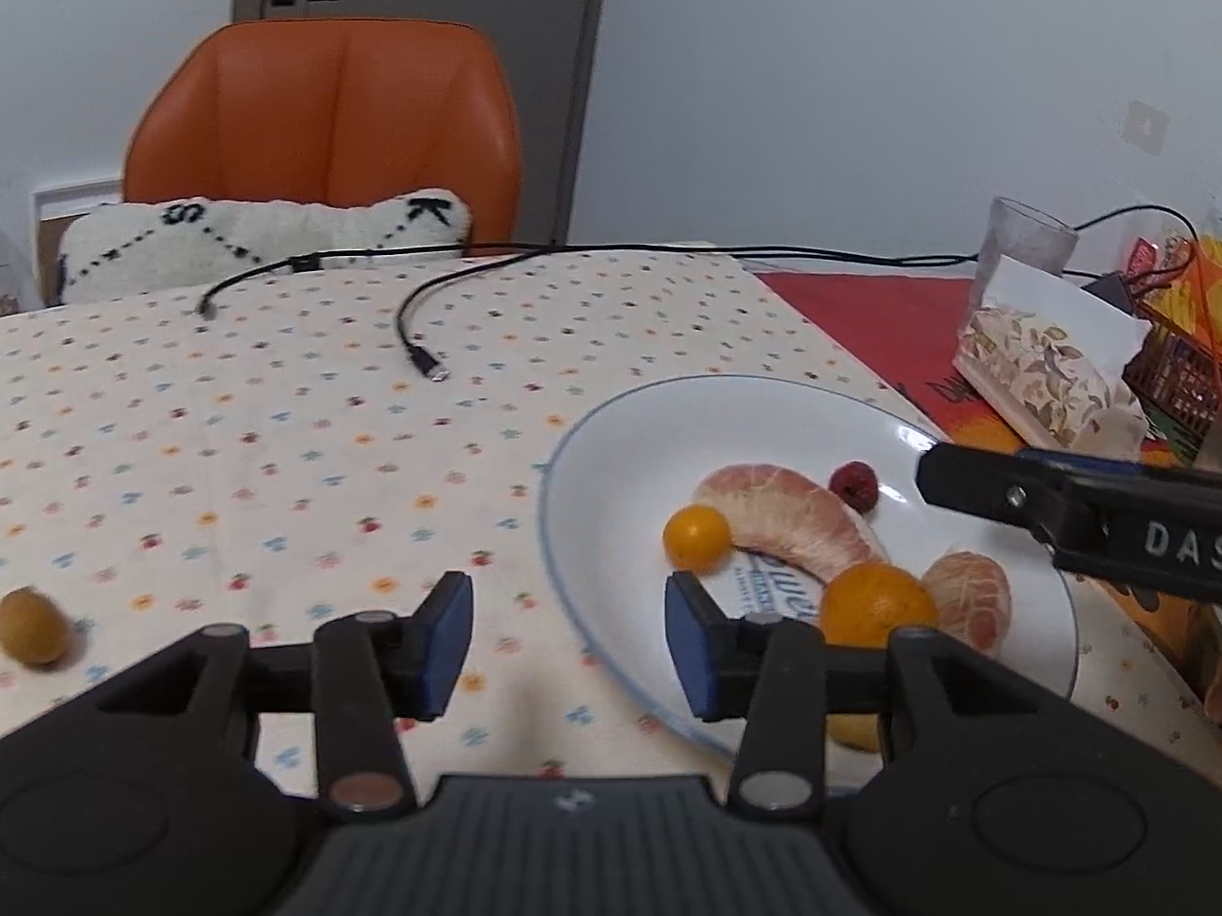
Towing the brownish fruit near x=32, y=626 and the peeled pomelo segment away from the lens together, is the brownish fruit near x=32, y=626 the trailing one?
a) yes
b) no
a
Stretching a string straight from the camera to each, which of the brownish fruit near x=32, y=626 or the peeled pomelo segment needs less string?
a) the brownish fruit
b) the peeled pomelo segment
a
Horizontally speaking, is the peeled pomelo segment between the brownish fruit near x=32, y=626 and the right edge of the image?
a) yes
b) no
a
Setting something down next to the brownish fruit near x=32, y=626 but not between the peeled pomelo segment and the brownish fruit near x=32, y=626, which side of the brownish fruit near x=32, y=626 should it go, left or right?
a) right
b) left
b
